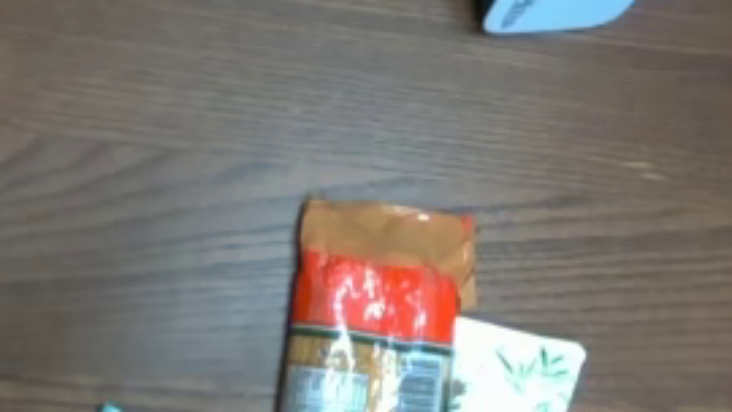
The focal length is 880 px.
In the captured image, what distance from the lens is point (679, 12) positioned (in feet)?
1.831

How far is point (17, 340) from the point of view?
0.440m

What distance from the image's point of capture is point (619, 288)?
518 millimetres

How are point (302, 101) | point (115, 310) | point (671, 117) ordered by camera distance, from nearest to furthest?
point (115, 310)
point (302, 101)
point (671, 117)

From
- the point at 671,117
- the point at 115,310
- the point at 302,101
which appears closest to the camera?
the point at 115,310

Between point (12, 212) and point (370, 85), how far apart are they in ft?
0.667

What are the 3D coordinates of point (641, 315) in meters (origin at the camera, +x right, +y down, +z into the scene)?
(0.164, 0.066, 0.518)

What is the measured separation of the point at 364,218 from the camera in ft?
1.566

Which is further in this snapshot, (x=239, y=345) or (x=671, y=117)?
(x=671, y=117)

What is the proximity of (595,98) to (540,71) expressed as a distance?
3.8 cm

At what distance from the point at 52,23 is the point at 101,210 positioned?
103mm

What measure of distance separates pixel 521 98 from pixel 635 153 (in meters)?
0.079

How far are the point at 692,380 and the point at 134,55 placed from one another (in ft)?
1.219

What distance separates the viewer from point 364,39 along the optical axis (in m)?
0.509

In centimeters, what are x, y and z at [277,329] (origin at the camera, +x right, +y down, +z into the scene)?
(-4.7, 6.6, 47.0)

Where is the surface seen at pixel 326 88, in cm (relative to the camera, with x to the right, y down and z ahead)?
(-2.2, -6.5, 49.9)

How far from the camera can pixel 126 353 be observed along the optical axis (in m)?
0.451

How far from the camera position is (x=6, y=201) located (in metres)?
0.451

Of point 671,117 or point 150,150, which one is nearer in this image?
point 150,150

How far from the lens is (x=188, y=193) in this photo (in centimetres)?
47.2

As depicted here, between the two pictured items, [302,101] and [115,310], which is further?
[302,101]

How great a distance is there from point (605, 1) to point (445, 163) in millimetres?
129

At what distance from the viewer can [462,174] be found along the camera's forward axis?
0.508 m
